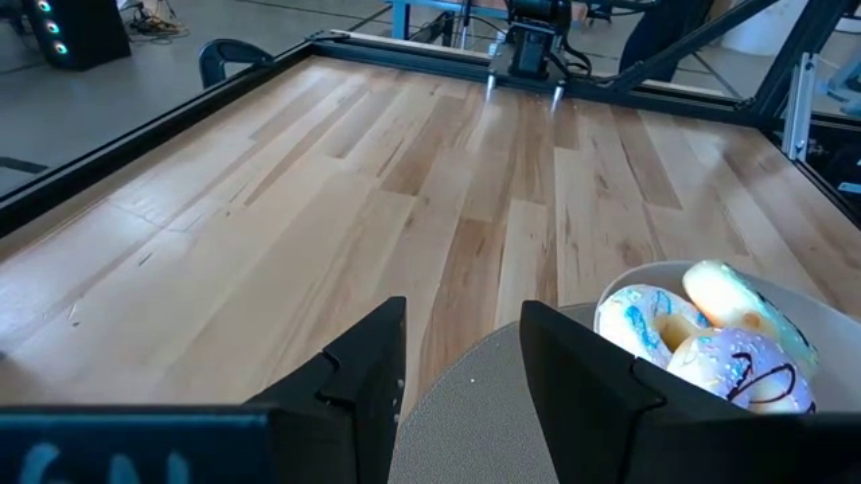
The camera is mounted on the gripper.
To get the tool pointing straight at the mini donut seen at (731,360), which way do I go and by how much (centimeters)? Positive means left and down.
(-12.5, 6.1)
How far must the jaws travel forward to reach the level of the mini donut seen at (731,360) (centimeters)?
7.1
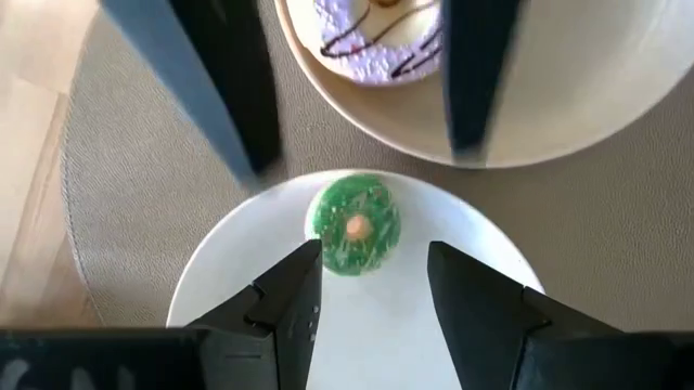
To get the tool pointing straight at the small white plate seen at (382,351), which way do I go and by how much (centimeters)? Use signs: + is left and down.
(-0.7, 8.8)
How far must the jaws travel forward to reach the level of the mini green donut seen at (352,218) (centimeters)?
5.1
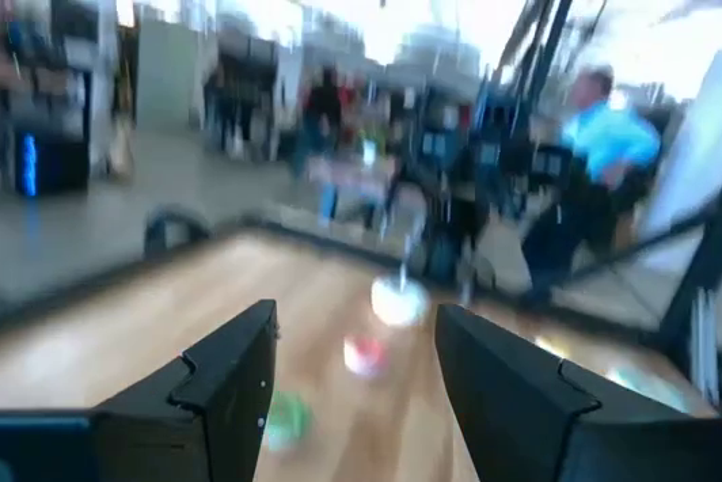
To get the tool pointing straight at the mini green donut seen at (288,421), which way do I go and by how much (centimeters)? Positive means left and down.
(4.1, 19.0)
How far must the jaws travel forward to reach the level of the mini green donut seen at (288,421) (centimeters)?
18.2
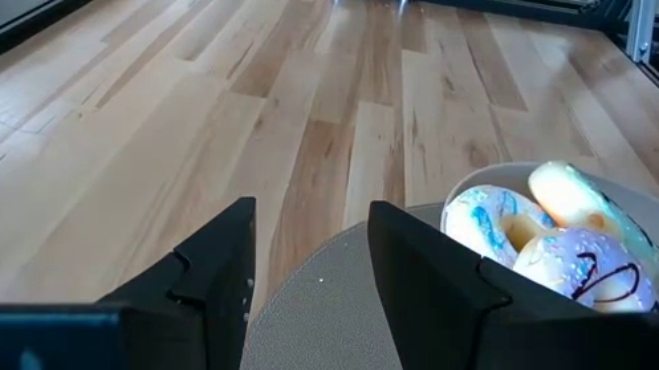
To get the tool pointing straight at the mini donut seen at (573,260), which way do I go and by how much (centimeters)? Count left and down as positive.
(-12.4, 6.1)
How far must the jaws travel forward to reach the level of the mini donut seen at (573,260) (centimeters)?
7.1
